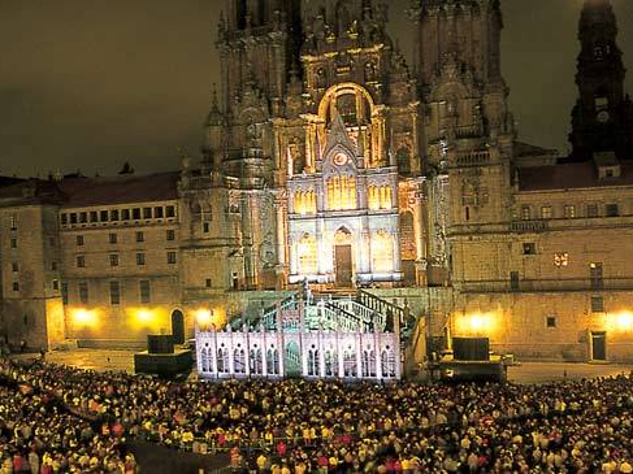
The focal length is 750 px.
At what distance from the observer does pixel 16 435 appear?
111 ft

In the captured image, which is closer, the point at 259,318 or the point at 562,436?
the point at 562,436

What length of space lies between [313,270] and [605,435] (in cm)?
4379

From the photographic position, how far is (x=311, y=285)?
69390 millimetres

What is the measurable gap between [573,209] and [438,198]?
1276 centimetres

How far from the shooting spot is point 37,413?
3760 cm

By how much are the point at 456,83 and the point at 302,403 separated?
38.4m

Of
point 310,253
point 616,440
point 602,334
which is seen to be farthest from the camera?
point 310,253

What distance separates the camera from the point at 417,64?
68861 mm

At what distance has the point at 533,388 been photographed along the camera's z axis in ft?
124

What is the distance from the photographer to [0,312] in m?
77.5

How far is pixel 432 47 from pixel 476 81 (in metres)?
5.41

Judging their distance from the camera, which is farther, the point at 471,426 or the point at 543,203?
the point at 543,203

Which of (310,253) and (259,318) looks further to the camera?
(310,253)

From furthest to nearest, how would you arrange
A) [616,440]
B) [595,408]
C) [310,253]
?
[310,253], [595,408], [616,440]

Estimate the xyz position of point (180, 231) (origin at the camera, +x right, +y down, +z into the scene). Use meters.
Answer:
(-12.83, -0.49, 71.08)

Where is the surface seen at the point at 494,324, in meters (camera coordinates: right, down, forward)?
(14.29, 6.99, 59.59)

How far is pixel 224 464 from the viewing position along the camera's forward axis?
1306 inches

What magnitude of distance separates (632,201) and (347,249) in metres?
25.1

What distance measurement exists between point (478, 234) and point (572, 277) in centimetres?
805

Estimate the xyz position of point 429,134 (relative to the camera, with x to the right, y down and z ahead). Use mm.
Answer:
(10305, -9360, 67885)

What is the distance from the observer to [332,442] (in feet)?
102

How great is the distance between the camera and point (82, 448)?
31.5m
